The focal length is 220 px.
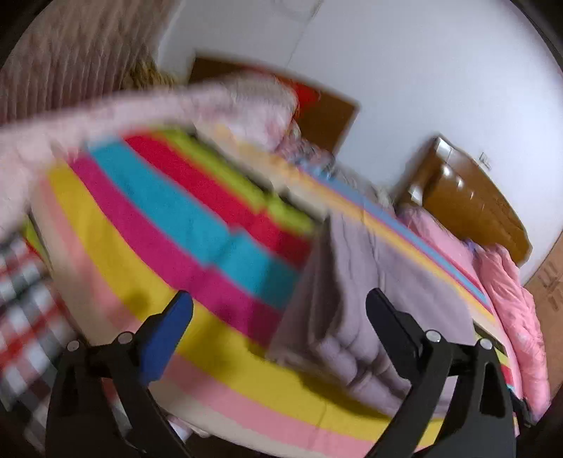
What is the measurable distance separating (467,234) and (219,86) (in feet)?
6.832

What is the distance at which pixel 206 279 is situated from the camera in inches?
7.12

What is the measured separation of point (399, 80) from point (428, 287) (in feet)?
5.185

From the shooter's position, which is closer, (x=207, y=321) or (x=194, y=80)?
(x=207, y=321)

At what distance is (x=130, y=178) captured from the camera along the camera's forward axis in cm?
22.8

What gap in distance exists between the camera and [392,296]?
0.574ft

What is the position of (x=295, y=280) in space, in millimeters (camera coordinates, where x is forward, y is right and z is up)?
(221, 16, -49)

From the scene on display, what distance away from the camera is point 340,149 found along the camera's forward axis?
4.848 ft

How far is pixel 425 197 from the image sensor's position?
4.224 feet

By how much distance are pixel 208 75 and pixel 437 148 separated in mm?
1829

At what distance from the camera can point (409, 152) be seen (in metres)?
1.321

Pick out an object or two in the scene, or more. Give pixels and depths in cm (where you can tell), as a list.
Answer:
- folded pants (352, 299)
- striped bed (158, 218): 20.8 cm

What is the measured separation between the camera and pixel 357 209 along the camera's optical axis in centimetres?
45.0

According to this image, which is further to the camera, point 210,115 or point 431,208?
point 431,208

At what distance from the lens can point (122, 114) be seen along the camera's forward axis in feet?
1.897

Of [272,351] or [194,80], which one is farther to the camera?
[194,80]

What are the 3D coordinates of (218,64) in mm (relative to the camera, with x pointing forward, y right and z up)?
(1287, -487, 1335)

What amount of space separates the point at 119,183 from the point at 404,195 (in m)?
1.640
